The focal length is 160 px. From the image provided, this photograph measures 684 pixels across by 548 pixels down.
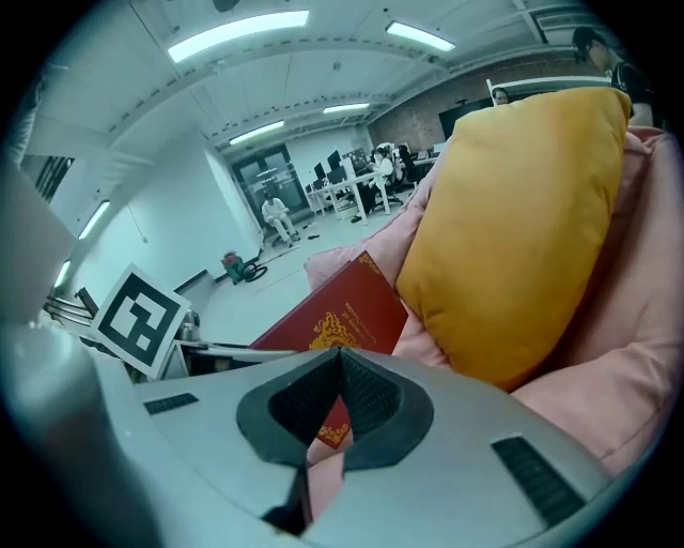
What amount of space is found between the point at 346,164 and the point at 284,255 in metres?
1.658

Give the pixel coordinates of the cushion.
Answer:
(514, 213)

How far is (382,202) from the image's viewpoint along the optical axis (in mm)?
2941

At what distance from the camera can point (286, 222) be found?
10.017 feet

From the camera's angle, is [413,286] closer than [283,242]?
Yes

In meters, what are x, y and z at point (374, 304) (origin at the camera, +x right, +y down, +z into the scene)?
(0.048, 0.051, 0.244)

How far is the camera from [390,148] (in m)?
2.374

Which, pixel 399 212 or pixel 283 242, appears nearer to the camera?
pixel 399 212

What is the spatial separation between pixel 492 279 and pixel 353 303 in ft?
0.612

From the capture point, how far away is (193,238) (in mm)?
2182

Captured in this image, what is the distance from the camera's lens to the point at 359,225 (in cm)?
252.9

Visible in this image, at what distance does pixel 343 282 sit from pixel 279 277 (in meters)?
1.821

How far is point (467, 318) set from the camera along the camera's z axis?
190 mm

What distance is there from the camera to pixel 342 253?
1.460 feet

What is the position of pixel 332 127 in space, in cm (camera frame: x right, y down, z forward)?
(-31.0, -419.2, 379.7)

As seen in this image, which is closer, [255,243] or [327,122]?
[255,243]

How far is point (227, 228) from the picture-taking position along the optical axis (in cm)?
239.3

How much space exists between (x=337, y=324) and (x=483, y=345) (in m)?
0.196
